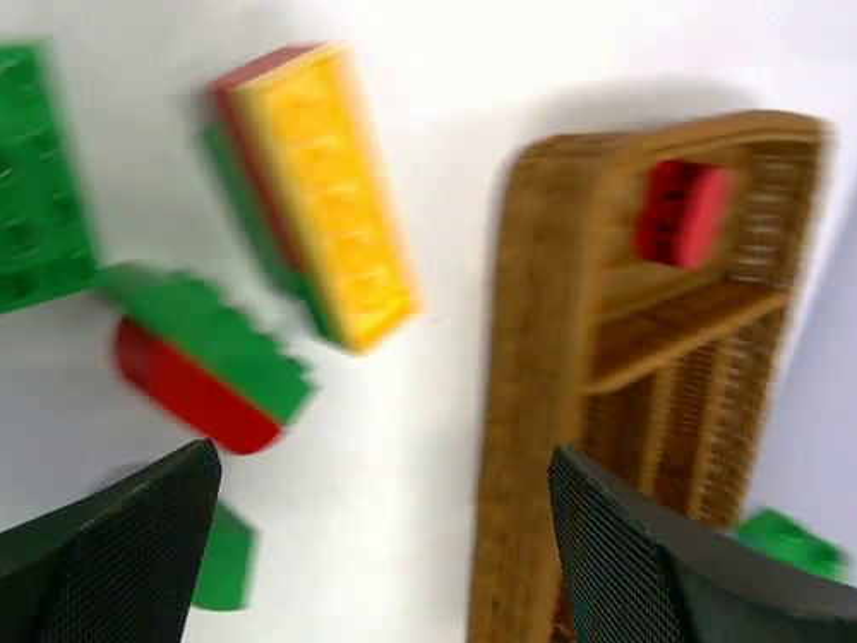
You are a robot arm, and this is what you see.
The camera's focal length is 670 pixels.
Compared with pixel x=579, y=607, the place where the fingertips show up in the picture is higher.
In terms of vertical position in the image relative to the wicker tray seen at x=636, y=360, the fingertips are further down.
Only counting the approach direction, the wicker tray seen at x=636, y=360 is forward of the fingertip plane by 6.3 inches.
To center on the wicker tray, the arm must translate right.
